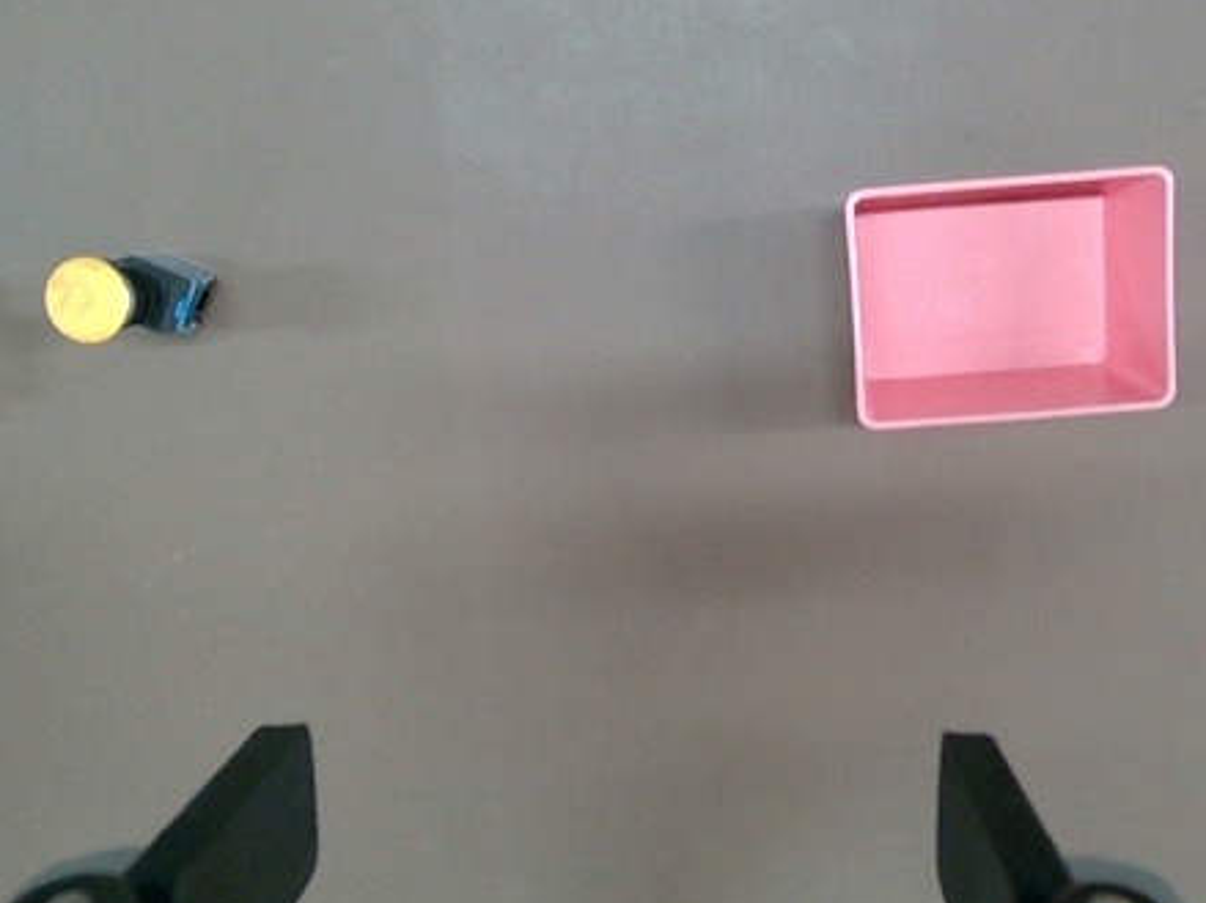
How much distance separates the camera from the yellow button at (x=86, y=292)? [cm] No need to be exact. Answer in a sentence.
The z-distance from the camera to the yellow button at (x=86, y=292) is 48 centimetres.
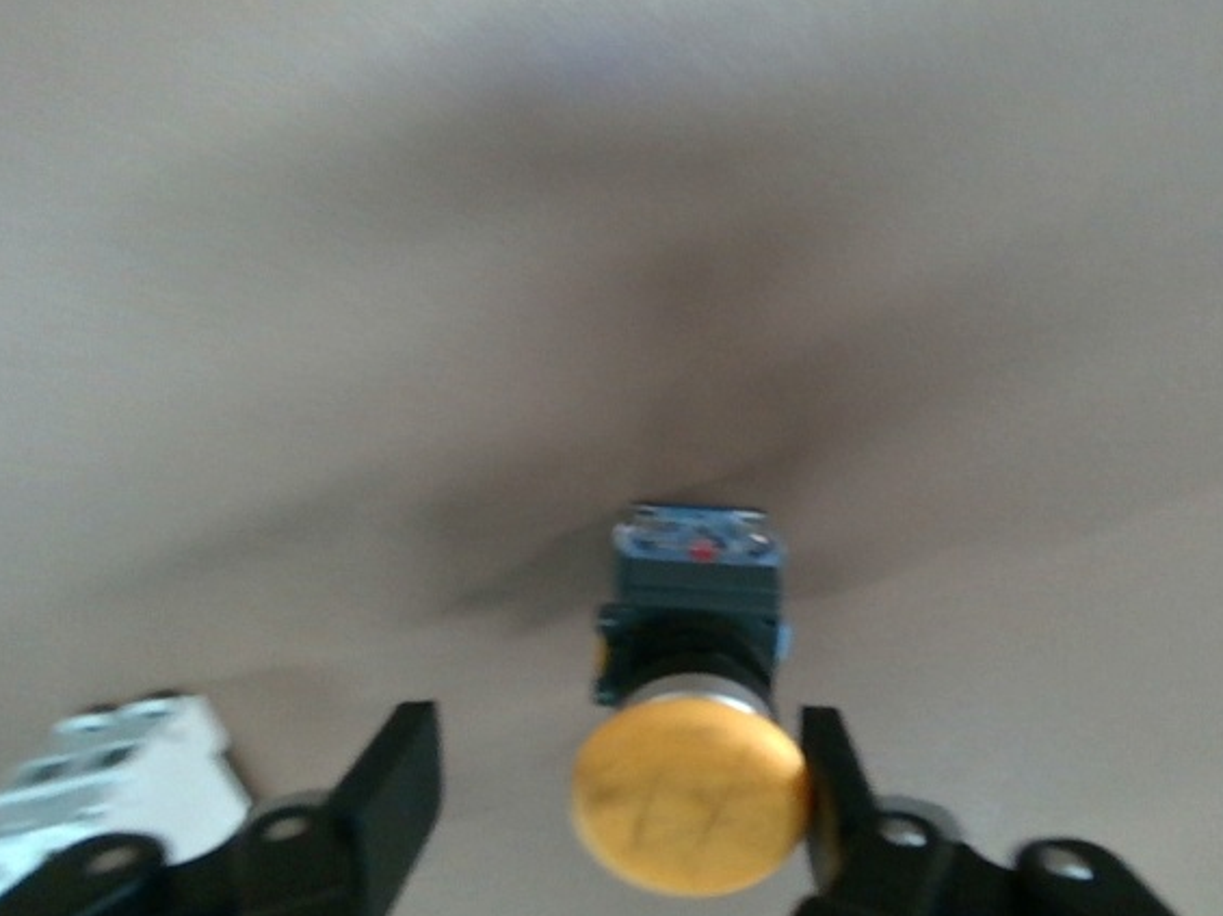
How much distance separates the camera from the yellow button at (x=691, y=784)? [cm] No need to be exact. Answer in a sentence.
The z-distance from the camera to the yellow button at (x=691, y=784) is 13 centimetres.
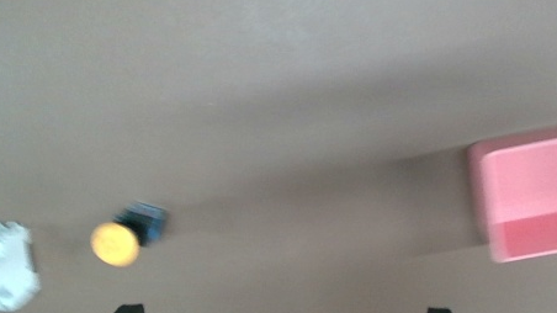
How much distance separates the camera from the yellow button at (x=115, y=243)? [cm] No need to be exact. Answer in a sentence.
The z-distance from the camera to the yellow button at (x=115, y=243) is 44 centimetres.
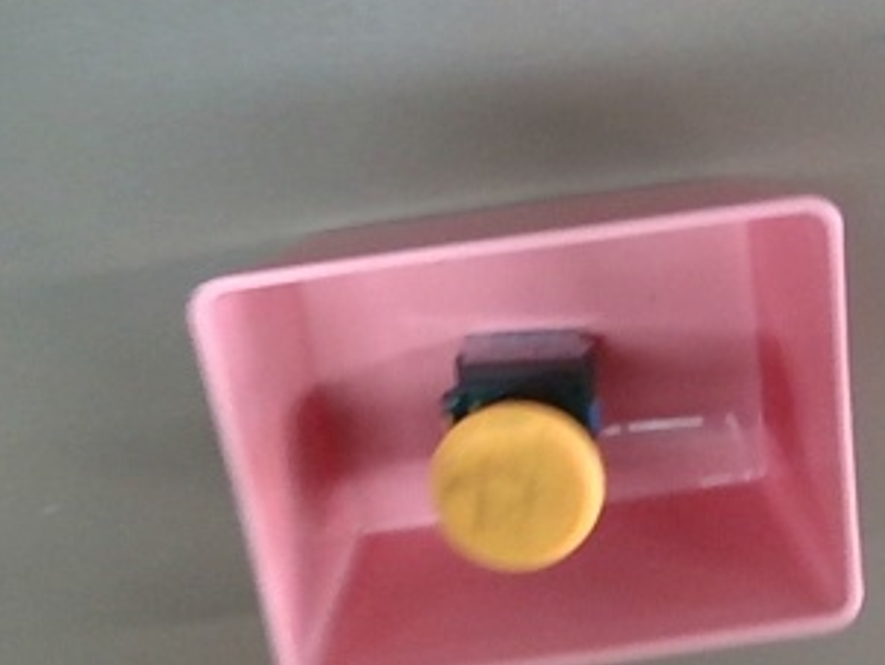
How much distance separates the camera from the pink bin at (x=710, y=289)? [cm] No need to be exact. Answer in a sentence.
The z-distance from the camera to the pink bin at (x=710, y=289) is 32 centimetres.
